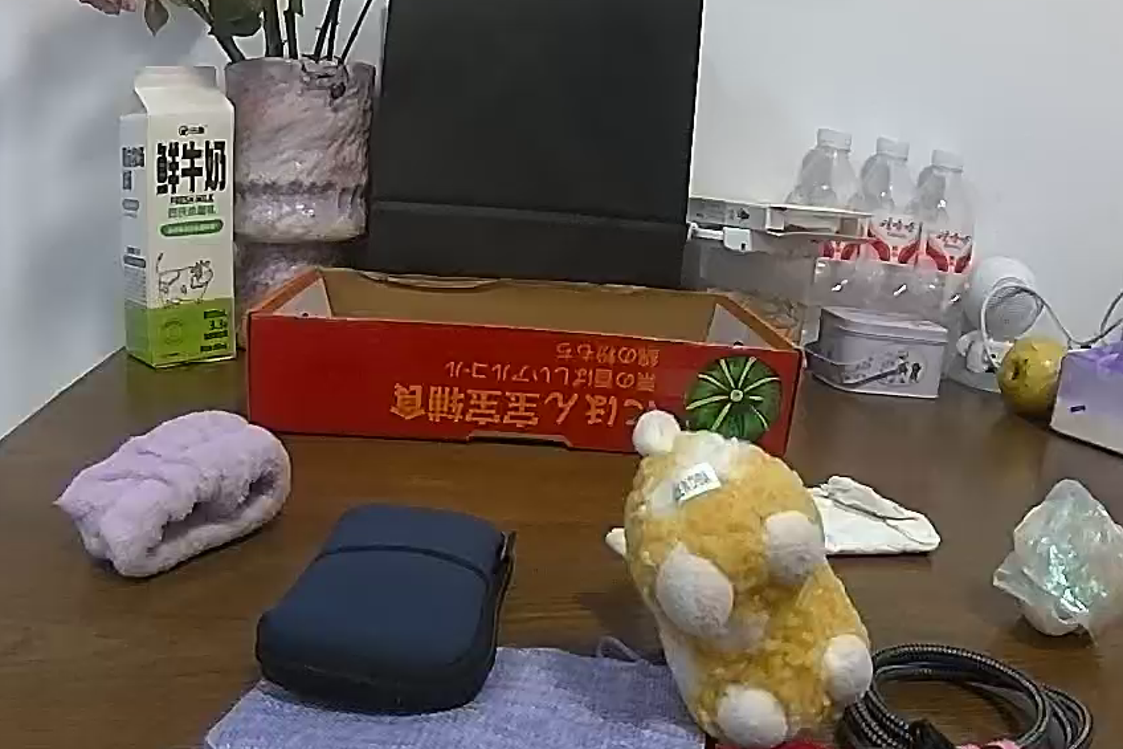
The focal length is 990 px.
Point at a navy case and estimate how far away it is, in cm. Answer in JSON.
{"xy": [387, 613], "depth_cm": 30.2}
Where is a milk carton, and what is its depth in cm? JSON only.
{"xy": [178, 222], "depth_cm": 68.6}
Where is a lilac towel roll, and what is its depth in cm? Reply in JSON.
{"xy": [175, 493], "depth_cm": 37.7}
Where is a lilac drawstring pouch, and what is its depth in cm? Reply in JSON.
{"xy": [460, 739], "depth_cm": 27.0}
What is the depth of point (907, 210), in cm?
88.1
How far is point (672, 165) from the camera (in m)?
0.748
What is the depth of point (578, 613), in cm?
38.6
